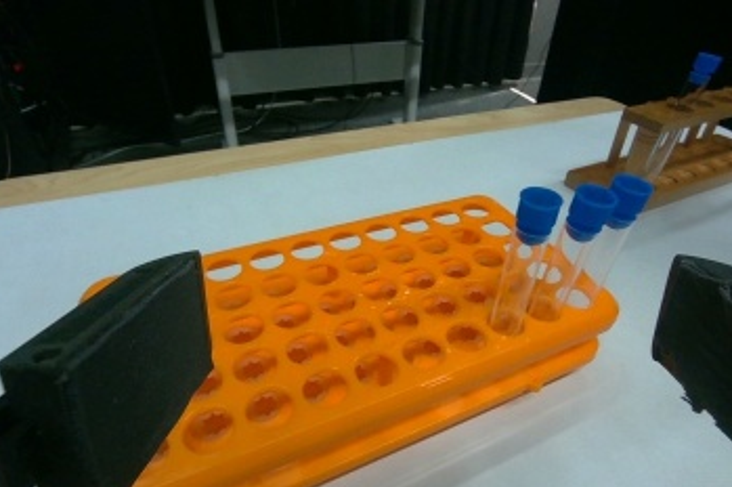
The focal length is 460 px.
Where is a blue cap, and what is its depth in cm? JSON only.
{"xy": [540, 202], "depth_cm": 17.5}
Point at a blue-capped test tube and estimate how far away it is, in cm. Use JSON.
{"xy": [634, 189], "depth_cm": 18.6}
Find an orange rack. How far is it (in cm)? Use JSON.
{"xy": [361, 357], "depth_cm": 19.5}
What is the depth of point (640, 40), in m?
1.195
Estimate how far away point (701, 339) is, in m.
0.075
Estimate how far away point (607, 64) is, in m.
1.313
